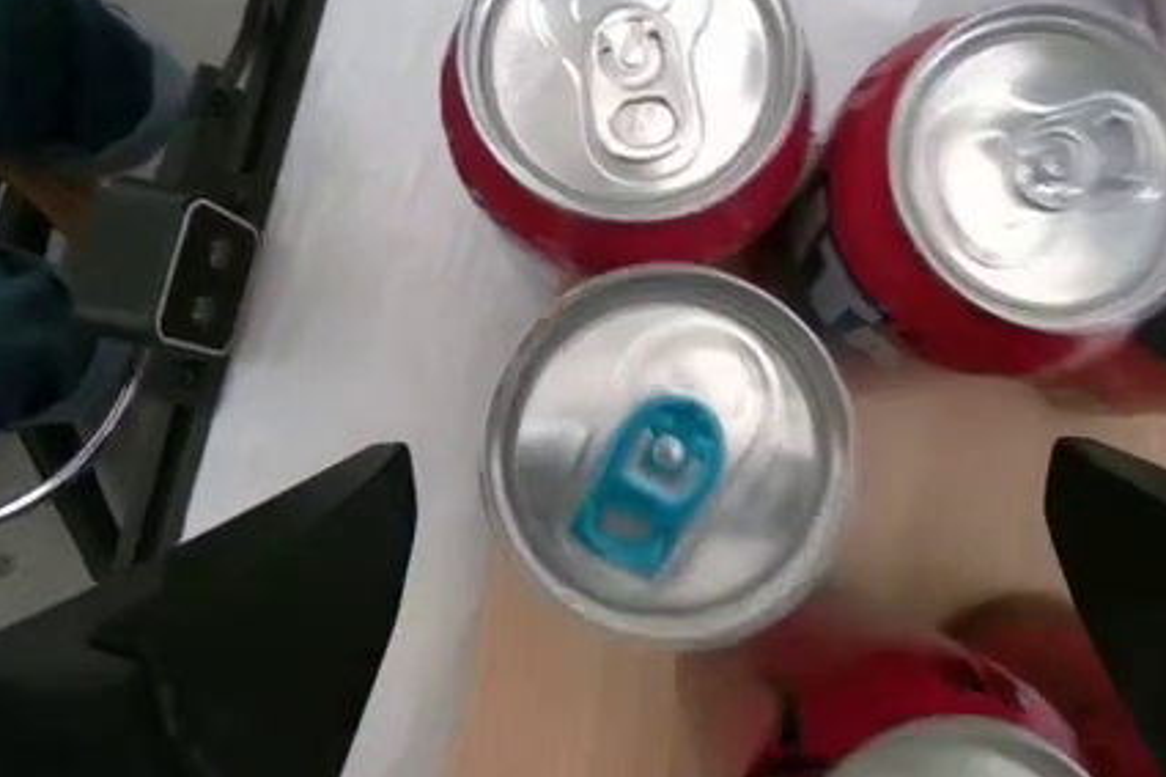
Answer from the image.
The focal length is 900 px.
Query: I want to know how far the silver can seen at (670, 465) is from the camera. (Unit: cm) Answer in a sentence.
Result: The distance from the camera to the silver can seen at (670, 465) is 12.6 cm.
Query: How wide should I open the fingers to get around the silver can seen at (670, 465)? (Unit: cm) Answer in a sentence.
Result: The width of the silver can seen at (670, 465) is 5.1 cm.
